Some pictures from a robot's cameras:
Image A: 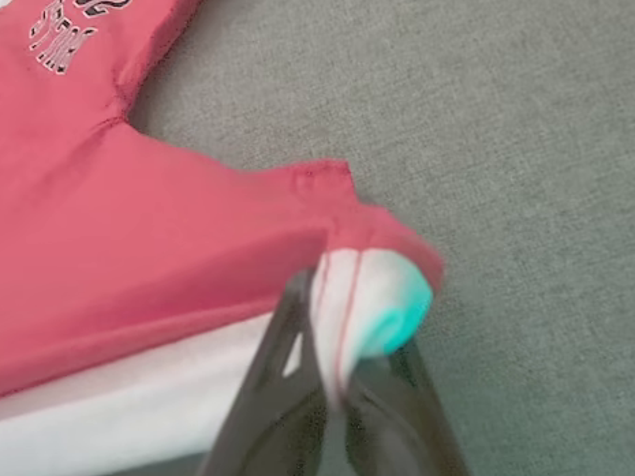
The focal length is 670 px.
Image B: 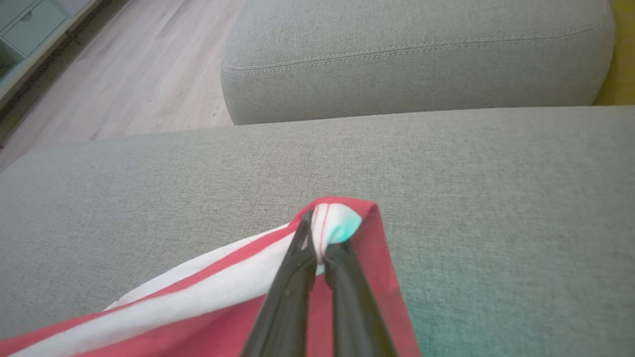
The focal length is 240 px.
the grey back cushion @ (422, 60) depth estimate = 0.305 m
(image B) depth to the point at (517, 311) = 0.113 m
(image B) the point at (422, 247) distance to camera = 0.139 m
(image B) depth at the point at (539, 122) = 0.162 m
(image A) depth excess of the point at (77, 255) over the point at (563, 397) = 0.044 m
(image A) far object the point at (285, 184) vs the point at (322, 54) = the point at (322, 54)
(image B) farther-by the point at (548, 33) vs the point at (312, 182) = 0.079 m
